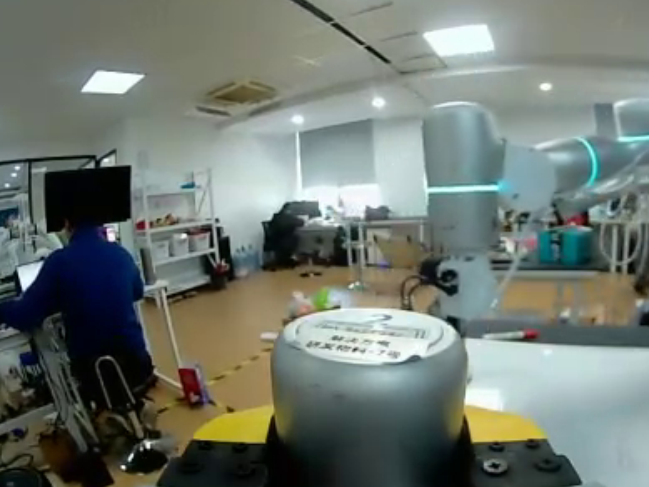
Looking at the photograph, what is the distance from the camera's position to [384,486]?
0.065 m

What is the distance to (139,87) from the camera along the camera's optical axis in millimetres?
3341

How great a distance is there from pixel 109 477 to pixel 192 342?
1.817 meters

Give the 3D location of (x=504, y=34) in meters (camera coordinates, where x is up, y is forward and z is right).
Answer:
(2.015, 2.578, 1.603)

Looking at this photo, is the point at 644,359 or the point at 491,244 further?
the point at 644,359

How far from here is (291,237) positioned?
578.3 centimetres

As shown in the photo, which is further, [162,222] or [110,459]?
[162,222]

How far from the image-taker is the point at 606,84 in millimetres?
2976

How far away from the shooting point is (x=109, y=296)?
1284 mm

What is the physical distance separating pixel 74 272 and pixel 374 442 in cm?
155.1

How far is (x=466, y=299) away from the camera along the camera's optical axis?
42.8cm

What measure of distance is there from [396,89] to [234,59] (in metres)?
2.071

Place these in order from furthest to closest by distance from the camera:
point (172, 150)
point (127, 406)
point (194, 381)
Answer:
point (172, 150), point (194, 381), point (127, 406)

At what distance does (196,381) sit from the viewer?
182.0 cm

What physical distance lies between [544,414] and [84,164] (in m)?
6.414

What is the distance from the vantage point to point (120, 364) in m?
1.274

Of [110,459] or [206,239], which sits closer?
[110,459]

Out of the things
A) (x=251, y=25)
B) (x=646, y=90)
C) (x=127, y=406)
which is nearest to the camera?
(x=127, y=406)

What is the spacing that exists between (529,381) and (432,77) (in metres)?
3.989

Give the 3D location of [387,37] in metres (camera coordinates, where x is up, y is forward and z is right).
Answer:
(1.943, 2.873, 0.527)

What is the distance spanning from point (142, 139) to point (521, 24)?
15.576 ft

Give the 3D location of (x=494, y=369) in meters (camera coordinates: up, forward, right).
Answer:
(-0.244, 0.591, 0.322)

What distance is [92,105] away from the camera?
11.357 ft
